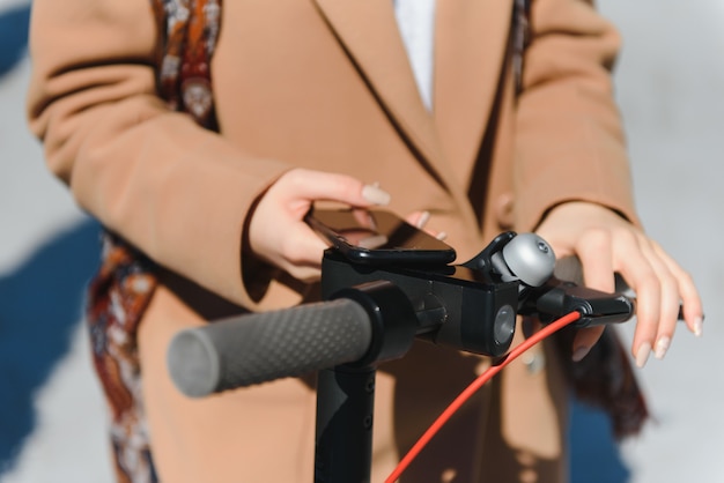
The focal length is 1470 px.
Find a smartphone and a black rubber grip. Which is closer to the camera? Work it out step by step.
Smartphone: pixel (378, 237), depth ≈ 94.1 cm
Black rubber grip: pixel (268, 347), depth ≈ 74.7 cm
Comparison: 74.7 < 94.1
Answer: black rubber grip
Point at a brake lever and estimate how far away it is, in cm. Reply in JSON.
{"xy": [577, 302], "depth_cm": 90.7}
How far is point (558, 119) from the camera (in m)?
1.275
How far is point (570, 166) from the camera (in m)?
1.215
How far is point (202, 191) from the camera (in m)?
1.073
